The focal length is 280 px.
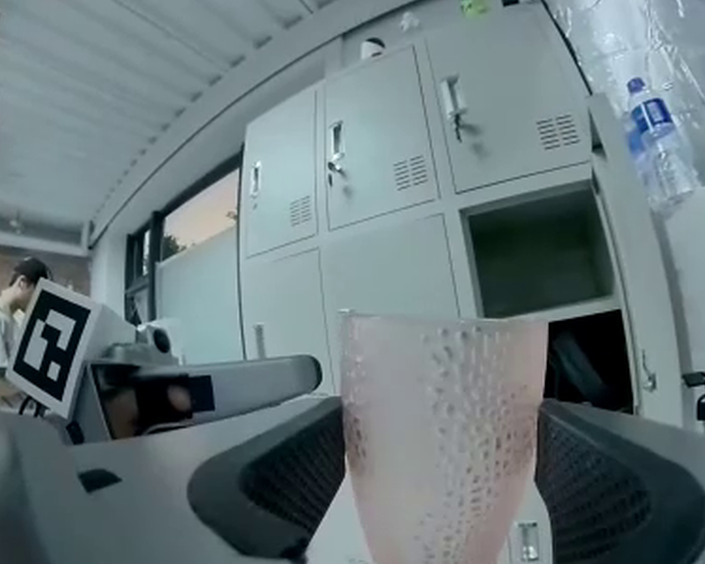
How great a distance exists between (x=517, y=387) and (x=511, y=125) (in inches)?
20.69

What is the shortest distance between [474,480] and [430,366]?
3.9cm

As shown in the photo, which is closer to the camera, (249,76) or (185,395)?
(185,395)

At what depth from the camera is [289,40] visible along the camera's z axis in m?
1.403

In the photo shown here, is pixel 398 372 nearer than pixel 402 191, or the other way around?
pixel 398 372

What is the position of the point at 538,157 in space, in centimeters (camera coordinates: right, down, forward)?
(30.8, -21.7, 38.9)

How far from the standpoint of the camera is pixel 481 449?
0.223ft

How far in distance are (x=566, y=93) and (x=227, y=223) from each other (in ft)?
7.421

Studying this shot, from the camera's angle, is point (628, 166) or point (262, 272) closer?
point (628, 166)

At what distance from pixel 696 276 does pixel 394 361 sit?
1.274ft

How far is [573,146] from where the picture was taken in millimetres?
352

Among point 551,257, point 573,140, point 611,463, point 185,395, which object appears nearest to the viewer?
point 611,463

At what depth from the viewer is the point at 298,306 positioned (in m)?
0.666

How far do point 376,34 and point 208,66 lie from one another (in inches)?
46.07

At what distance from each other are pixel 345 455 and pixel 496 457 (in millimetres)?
51

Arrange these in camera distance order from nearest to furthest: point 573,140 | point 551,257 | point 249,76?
point 573,140, point 551,257, point 249,76

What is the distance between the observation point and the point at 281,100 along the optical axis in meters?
1.669

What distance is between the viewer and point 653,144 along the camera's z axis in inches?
9.51

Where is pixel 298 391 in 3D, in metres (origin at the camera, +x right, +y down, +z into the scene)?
(-0.034, 0.065, 0.173)

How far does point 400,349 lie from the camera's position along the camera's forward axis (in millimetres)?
74

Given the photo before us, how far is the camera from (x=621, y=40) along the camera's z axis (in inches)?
10.93

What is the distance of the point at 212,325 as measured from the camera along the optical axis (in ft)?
7.156

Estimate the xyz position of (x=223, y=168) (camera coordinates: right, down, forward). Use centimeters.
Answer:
(-110.4, -90.4, 229.4)
